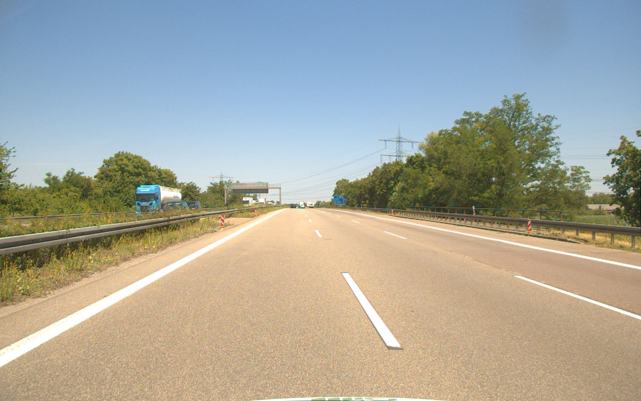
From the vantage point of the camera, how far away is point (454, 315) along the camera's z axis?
24.1 ft

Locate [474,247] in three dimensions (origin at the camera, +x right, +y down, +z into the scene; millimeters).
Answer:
(5105, 1645, 18555)

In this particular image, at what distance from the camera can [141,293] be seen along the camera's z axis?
355 inches

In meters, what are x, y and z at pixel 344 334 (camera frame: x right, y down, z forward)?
(0.21, 1.49, 6.14)

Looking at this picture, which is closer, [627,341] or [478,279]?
[627,341]

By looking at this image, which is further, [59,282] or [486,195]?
[486,195]

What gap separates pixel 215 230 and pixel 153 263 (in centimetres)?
1333

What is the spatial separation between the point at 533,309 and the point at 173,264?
8328 millimetres

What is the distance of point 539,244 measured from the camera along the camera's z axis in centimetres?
1977

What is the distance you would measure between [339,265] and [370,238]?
9636mm

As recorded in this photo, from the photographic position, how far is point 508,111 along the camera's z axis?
59.8 m

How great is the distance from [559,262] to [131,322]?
37.5 feet

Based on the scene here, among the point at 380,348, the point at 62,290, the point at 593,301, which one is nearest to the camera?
the point at 380,348

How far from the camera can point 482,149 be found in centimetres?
5791

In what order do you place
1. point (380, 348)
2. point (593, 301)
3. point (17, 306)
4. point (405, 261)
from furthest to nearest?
point (405, 261), point (593, 301), point (17, 306), point (380, 348)

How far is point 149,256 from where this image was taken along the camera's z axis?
48.9ft

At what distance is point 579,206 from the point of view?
57.7 m

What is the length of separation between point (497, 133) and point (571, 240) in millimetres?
35283

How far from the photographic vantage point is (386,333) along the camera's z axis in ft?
20.7

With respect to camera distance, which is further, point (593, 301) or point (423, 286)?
point (423, 286)

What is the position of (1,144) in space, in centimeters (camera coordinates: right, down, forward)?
(-3240, -505, 5384)

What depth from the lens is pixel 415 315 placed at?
23.9 feet

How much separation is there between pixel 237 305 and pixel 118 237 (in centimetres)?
1005
